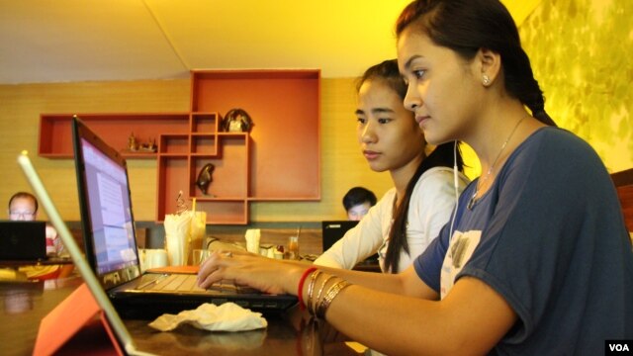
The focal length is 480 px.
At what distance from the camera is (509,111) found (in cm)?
83

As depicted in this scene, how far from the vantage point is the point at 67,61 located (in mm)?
3770

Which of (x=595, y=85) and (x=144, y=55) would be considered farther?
(x=144, y=55)

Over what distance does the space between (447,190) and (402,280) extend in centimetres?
25

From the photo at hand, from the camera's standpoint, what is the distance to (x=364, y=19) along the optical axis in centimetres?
303

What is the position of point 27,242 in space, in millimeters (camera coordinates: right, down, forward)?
(-1066, 239, 1760)

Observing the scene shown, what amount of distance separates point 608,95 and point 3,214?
453cm

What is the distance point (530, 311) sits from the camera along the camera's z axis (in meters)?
0.59

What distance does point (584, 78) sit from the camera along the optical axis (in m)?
2.27

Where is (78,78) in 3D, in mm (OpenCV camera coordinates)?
(-2065, -863, 4145)

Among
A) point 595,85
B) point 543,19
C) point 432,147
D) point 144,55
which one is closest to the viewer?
point 432,147

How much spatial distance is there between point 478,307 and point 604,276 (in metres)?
0.20

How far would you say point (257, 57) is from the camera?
3658 millimetres

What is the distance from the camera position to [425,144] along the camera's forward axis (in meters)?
1.42

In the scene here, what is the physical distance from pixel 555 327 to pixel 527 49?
109 inches

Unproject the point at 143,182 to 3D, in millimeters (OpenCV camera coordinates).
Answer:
(-1486, 38, 4109)

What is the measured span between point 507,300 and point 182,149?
3727 millimetres

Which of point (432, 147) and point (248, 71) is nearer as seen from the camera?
point (432, 147)

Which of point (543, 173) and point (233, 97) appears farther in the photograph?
point (233, 97)

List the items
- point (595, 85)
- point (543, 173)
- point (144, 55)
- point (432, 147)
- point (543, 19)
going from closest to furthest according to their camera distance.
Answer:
point (543, 173) < point (432, 147) < point (595, 85) < point (543, 19) < point (144, 55)

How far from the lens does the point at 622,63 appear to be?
75.9 inches

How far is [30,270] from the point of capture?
6.30 feet

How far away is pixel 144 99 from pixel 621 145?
139 inches
